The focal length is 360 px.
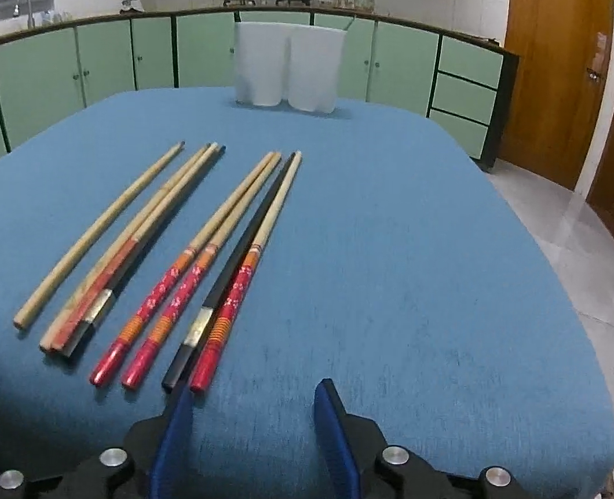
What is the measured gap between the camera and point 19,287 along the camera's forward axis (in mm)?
148

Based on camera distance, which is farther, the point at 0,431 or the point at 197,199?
the point at 197,199

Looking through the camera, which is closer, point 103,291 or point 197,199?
point 103,291

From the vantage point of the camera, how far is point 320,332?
0.152 meters

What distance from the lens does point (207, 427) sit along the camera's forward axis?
10.9 cm

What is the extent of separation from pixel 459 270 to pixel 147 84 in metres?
2.295

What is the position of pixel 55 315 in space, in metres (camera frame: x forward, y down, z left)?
(0.136, 0.028, 0.118)

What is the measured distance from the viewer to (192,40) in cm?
200.6

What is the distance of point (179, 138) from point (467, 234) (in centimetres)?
28.3

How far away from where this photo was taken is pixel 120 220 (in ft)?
0.678

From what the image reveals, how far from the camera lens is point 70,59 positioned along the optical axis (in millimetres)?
1267

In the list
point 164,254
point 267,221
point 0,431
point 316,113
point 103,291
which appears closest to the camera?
point 0,431

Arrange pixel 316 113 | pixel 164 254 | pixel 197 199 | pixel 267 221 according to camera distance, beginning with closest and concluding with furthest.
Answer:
1. pixel 164 254
2. pixel 267 221
3. pixel 197 199
4. pixel 316 113

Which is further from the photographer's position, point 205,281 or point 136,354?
point 205,281

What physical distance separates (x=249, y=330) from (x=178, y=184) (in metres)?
0.141

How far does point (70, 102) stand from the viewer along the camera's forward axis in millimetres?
1369

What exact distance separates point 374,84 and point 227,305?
208.4 cm

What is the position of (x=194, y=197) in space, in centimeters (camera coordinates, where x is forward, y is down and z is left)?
(23.8, -3.8, 7.7)

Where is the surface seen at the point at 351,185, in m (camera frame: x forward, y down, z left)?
(0.279, -0.051, -0.036)

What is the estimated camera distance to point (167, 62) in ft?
6.695

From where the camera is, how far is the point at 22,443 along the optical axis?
9.0cm

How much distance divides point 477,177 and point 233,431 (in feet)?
1.176

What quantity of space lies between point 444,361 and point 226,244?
13.0 centimetres
